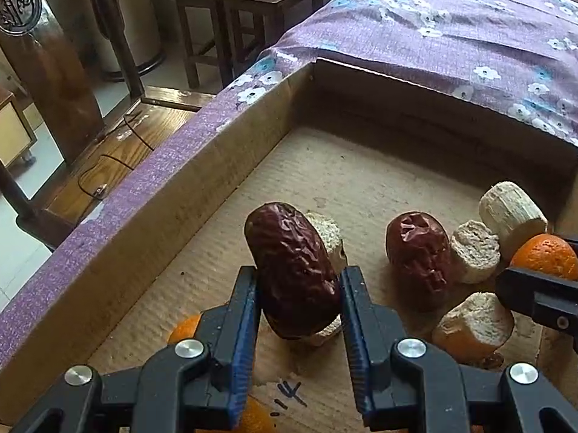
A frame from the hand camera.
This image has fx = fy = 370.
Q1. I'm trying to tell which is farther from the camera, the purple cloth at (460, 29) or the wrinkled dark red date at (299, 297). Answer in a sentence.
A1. Depth comparison of the purple cloth at (460, 29) and the wrinkled dark red date at (299, 297): the farther is the purple cloth.

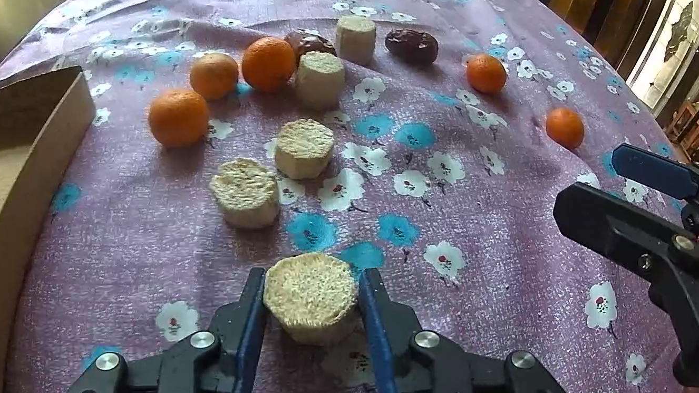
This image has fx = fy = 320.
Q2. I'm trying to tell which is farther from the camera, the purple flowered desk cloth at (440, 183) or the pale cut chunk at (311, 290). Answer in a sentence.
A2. Depth comparison of the purple flowered desk cloth at (440, 183) and the pale cut chunk at (311, 290): the farther is the purple flowered desk cloth.

